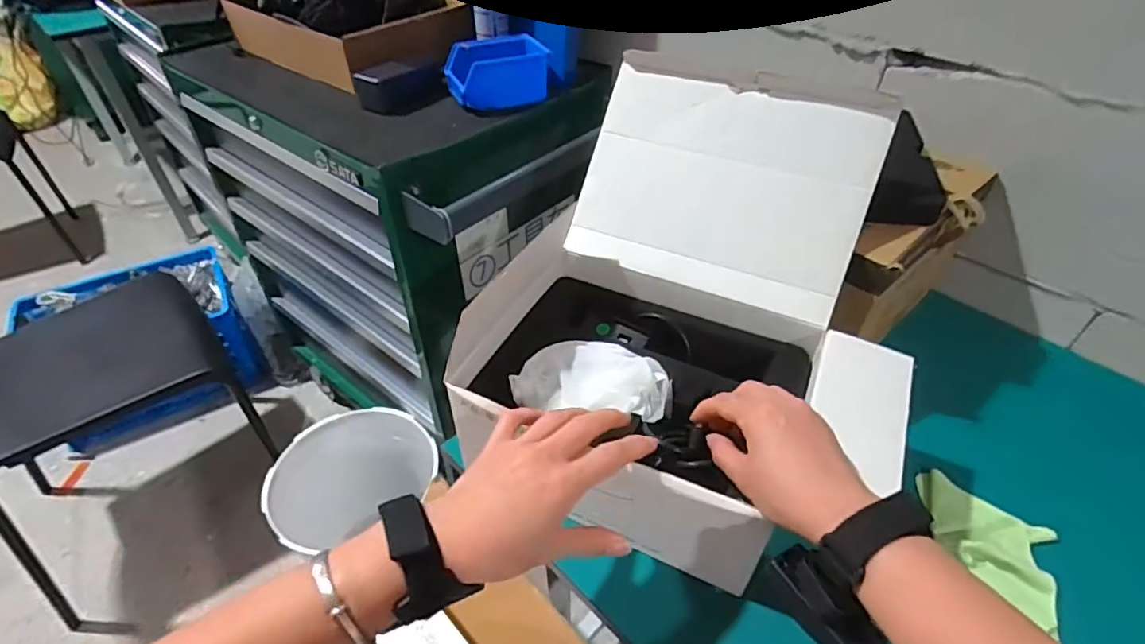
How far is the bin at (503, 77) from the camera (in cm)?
88.3
